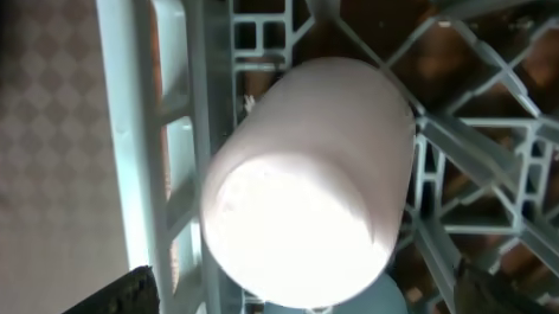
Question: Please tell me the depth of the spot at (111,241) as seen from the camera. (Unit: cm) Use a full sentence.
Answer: From the lens, the spot at (111,241) is about 23.4 cm away.

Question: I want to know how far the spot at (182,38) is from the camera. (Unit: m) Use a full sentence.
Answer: The estimated depth of the spot at (182,38) from the camera is 0.136 m.

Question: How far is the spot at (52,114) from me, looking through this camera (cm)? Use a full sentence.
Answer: In camera coordinates, the spot at (52,114) has a depth of 21.8 cm.

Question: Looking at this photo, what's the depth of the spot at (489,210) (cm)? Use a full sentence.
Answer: The spot at (489,210) lies at roughly 19.3 cm from the camera.

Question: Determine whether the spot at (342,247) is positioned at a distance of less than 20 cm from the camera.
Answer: yes

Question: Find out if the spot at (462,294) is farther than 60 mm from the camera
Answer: yes

